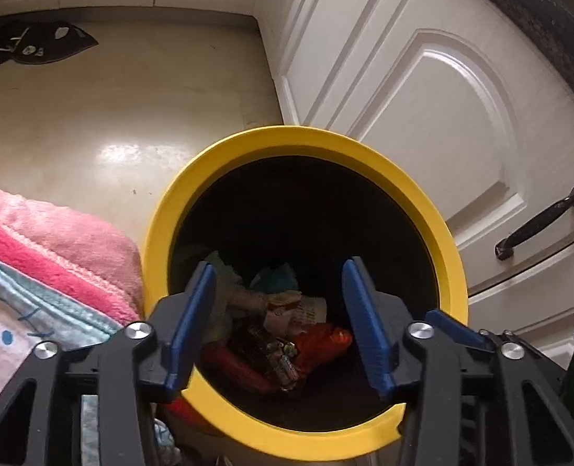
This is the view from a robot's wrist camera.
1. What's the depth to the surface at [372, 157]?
29.6 centimetres
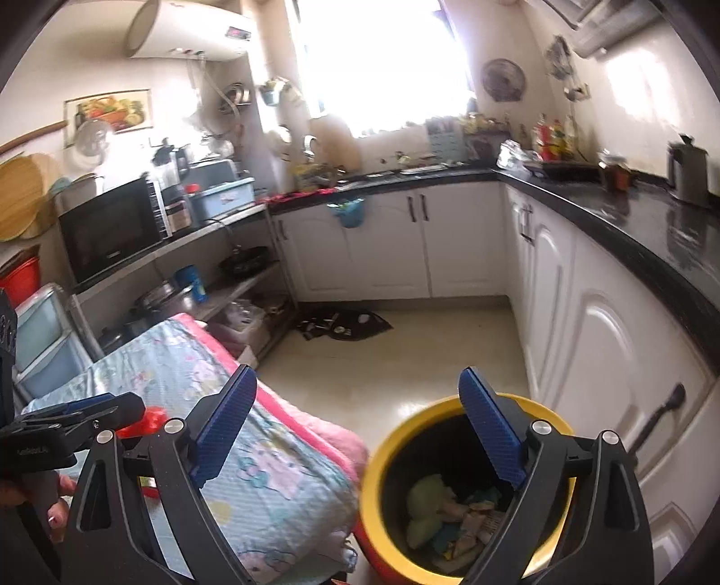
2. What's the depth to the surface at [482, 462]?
36.1 centimetres
